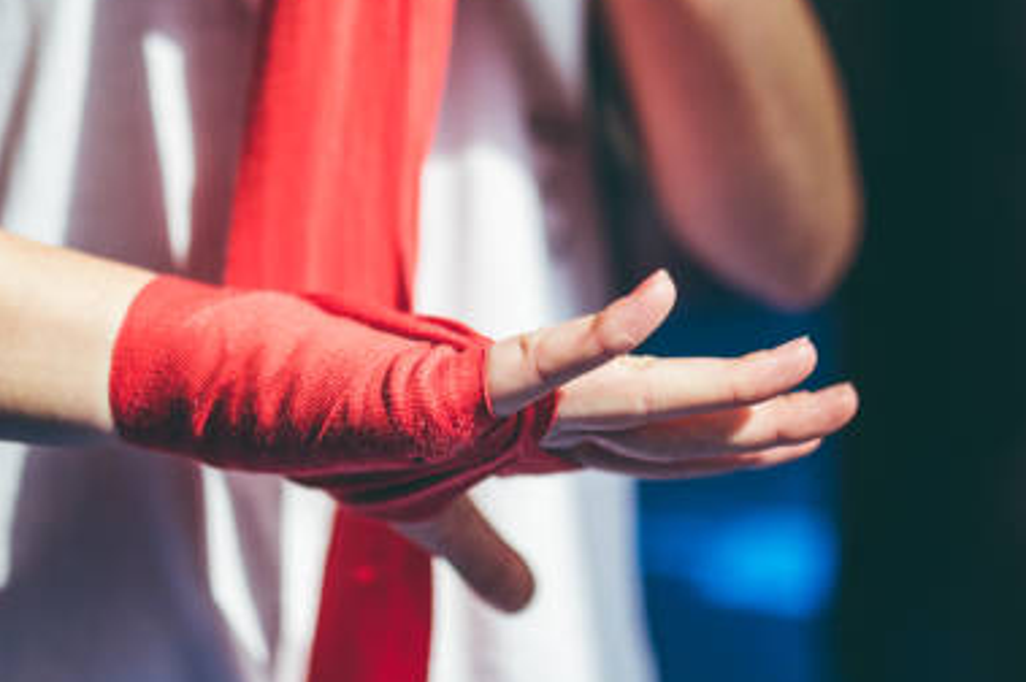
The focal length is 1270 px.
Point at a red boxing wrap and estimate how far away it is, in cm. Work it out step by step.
Pixel: (318, 396)
Edges: (112, 353), (561, 466)
Apparent size = sqrt((561 - 112)^2 + (466 - 353)^2) = 463 px
Actual size: about 12.7 cm
Depth = focal length * actual size / apparent size = 1270 * 12.7 / 463 = 34.8 cm
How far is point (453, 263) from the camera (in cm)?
47.0
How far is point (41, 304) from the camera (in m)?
0.366
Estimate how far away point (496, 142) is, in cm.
47.9
